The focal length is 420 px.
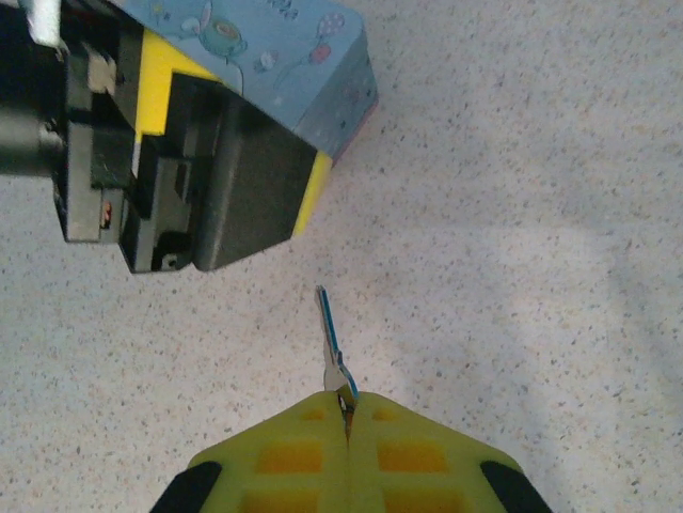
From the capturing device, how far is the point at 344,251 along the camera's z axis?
29.4 cm

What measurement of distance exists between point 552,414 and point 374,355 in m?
0.110

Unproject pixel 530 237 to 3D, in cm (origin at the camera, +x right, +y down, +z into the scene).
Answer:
(12.0, -1.5, 26.6)

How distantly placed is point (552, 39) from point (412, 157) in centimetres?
12.8

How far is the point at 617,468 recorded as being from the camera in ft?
0.751

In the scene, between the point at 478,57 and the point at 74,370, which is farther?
the point at 74,370

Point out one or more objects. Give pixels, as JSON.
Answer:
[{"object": "tin box", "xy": [288, 53]}, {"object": "thin silvery key", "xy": [332, 340]}]

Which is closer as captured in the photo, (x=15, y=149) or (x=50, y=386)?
(x=15, y=149)

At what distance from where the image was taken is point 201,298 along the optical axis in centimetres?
31.3

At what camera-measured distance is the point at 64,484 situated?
0.308 metres

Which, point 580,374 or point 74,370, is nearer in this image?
point 580,374

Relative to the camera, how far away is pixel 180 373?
30.5cm

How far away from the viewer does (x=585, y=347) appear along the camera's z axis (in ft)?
0.805

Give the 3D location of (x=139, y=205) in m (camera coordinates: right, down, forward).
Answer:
(-0.066, -0.018, 0.135)

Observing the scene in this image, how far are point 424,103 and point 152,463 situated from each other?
1.064 ft

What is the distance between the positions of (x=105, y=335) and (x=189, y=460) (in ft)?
0.394

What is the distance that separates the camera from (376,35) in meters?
0.326

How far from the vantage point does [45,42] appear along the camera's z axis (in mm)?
128
